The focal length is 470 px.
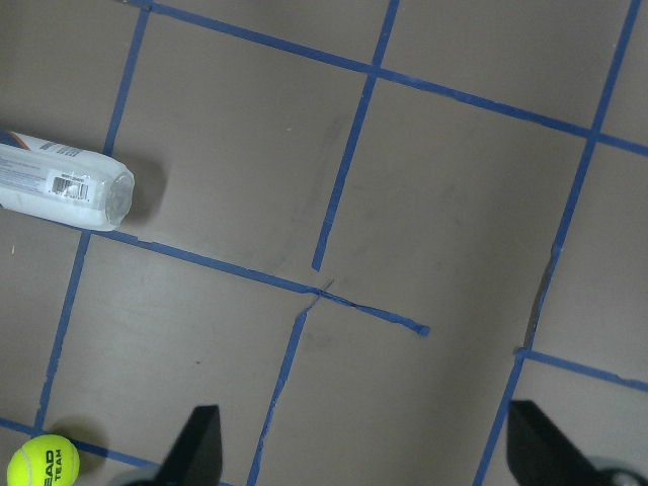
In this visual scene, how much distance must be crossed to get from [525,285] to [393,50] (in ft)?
0.917

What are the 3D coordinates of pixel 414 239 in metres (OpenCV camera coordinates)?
(0.093, -0.006, 0.491)

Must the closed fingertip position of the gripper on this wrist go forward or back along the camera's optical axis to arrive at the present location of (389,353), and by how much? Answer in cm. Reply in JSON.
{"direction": "forward", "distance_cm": 33.8}

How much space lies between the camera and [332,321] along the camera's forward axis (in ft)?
1.630

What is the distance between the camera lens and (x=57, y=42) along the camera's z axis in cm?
48.3

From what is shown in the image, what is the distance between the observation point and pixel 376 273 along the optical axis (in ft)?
1.619

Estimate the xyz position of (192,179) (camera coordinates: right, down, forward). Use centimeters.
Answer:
(-13.8, -6.8, 49.0)

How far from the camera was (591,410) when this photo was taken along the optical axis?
500 mm

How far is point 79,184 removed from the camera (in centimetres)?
41.7

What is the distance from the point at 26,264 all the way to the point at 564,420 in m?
0.596

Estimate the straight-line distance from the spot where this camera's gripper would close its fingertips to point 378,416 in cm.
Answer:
36.7

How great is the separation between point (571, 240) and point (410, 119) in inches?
8.25

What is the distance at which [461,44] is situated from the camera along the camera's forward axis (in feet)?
1.570

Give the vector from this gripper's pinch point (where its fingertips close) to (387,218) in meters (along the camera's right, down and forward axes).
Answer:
(0.052, -0.085, 0.330)

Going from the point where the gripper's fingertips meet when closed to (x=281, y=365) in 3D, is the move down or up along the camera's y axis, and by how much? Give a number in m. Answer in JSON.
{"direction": "down", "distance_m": 0.070}

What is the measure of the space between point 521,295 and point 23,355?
0.534 metres

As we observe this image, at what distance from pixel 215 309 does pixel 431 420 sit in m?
0.259

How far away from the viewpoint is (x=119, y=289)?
1.633 feet

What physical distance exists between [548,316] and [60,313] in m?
0.517

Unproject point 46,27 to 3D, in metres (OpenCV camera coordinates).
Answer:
(-0.288, -0.224, 0.482)

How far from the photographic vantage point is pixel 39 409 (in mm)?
506

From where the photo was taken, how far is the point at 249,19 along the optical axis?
0.479 m
